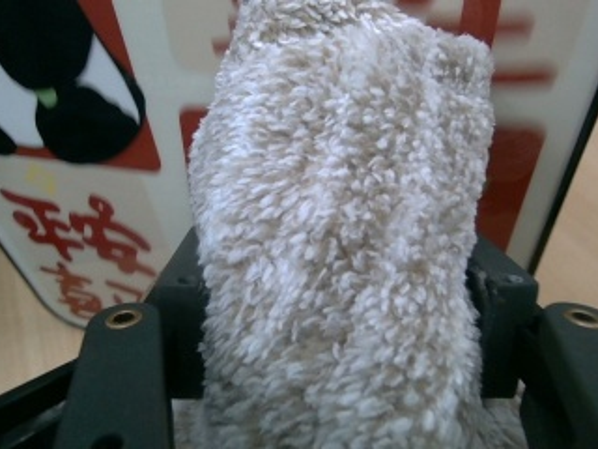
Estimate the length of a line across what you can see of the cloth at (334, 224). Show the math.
Physical size ≈ 5.3 cm
Opposite edges: (195, 224), (475, 224)
Apparent size = 475 - 195 = 280 px
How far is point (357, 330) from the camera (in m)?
0.067
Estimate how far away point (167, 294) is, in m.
0.074
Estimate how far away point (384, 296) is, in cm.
6.8
